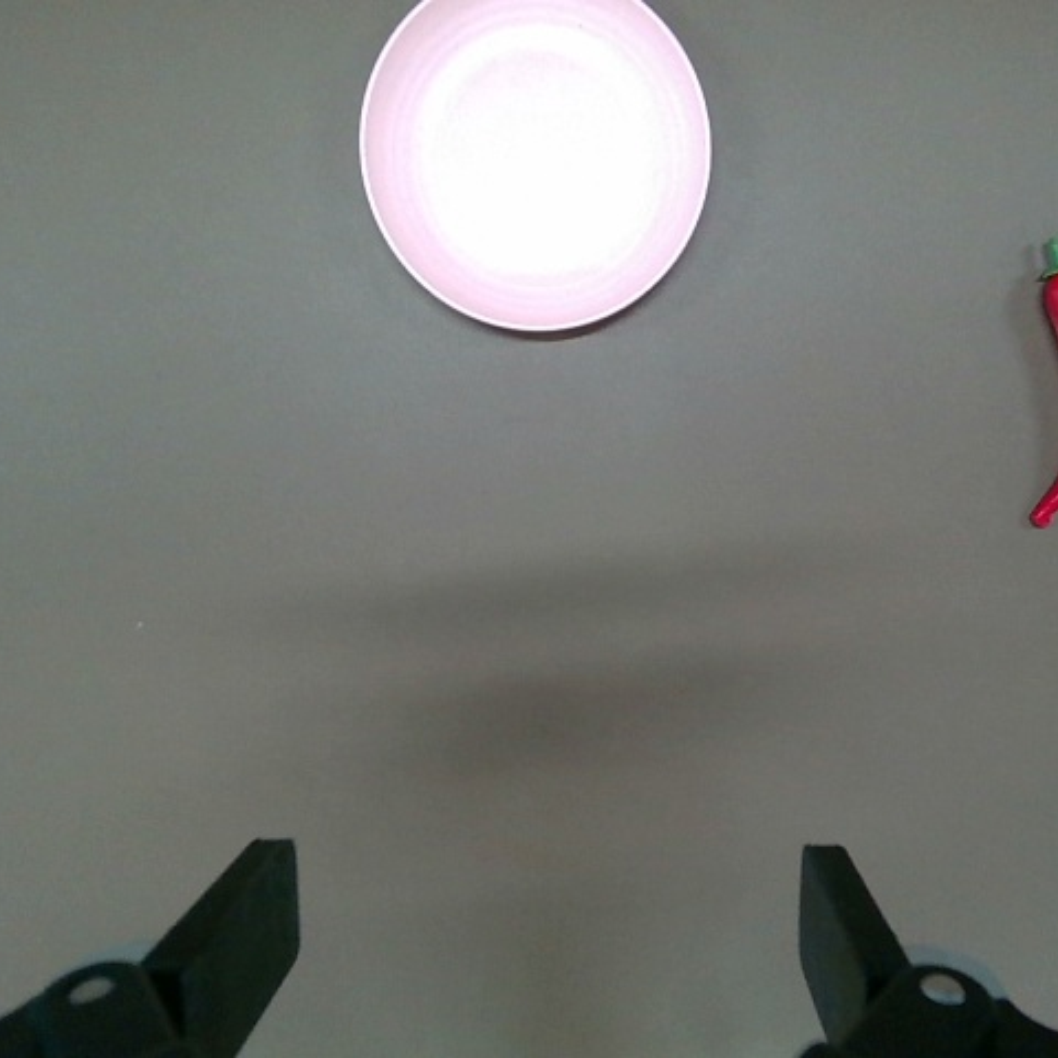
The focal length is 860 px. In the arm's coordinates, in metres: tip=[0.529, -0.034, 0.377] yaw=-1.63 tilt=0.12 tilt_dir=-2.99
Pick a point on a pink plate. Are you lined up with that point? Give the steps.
Pink plate: at (538, 137)
Where the gripper would land: (574, 515)
Offset right in the image: about -0.014 m
Offset up in the image: about 0.224 m
Image right, in the arm's axes = (cos(yaw), sin(yaw)) = (cos(-1.63), sin(-1.63)) = (-0.059, -0.998)
Image up, in the arm's axes = (-sin(yaw), cos(yaw)) = (0.998, -0.059)
Move = offset right * image right + offset up * image up = -0.014 * (-0.059, -0.998) + 0.224 * (0.998, -0.059) = (0.224, 0.001) m
Target = tip + move = (0.529, -0.034) + (0.224, 0.001) = (0.753, -0.033) m
Length of the move = sqrt(0.224^2 + 0.001^2) = 0.224 m
Lined up (within 0.02 m)? 0.224 >= 0.02, so no
